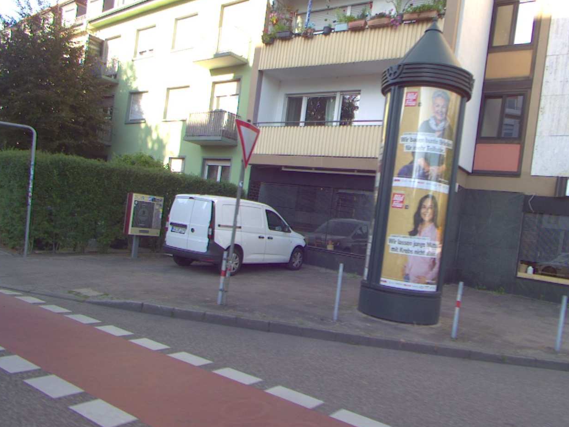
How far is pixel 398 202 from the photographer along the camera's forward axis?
7899 mm

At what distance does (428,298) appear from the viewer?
7760 mm

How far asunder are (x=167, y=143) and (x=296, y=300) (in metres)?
13.4

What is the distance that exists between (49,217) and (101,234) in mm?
1281

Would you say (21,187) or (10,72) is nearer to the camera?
(21,187)

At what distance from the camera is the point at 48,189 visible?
11.8 metres

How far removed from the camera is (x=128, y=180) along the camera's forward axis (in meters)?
12.9

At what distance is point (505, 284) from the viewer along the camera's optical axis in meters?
13.2

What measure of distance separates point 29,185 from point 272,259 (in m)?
6.00

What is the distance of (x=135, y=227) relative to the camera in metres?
11.9

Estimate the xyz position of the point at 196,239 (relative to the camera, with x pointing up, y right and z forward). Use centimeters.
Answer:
(-59, -202, 1066)

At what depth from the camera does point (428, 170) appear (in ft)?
25.5

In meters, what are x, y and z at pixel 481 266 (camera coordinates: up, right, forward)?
(-1.59, 6.19, 13.73)

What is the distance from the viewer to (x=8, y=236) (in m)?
12.2

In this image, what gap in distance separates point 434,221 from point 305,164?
7102 mm

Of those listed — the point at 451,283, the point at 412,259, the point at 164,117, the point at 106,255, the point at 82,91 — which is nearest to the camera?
the point at 412,259

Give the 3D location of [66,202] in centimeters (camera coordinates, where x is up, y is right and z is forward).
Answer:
(26, -547, 1193)

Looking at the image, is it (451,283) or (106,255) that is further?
(451,283)

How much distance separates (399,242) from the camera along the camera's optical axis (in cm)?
782

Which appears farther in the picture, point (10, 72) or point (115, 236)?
point (10, 72)

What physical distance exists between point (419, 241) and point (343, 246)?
9330mm

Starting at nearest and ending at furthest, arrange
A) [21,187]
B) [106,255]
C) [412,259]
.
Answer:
[412,259]
[21,187]
[106,255]

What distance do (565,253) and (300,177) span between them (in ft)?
27.1
